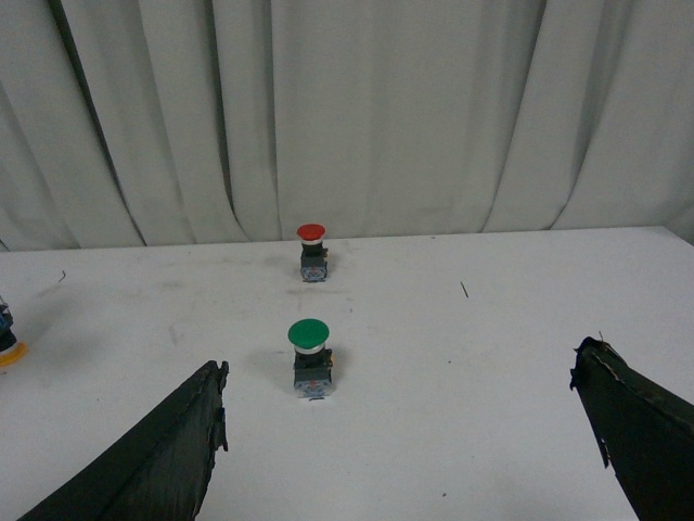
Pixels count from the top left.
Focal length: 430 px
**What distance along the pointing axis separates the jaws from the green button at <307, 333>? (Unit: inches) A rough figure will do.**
9

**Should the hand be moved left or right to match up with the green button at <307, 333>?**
left

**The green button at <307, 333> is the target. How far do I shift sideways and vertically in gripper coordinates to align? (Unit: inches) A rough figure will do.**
2 to the left, 7 down

